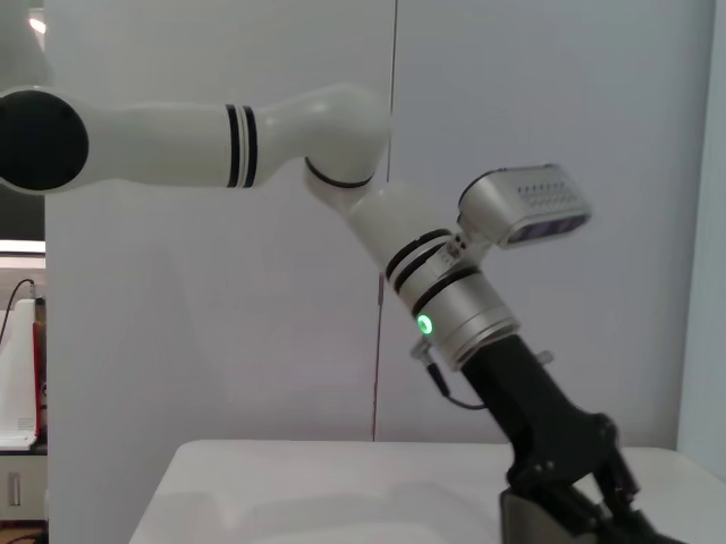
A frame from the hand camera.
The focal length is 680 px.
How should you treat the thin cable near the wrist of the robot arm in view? Avoid snagging or pulling it.
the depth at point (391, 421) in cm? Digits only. 77.6
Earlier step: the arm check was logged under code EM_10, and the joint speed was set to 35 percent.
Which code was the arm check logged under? The arm check was logged under code EM_10.
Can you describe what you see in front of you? A white robot arm with black bands reaches in from the left and angles down to the right, ending in a black gripper. A silver camera-like device is mounted near its wrist, and a small green light glows below it. Behind it are plain pale panels and a white table surface, with part of a cluttered area visible at the far left.
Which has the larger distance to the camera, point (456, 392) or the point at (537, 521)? point (456, 392)
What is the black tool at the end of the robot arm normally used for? Gripping and picking things up.
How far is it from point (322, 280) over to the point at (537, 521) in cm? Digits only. 40.3
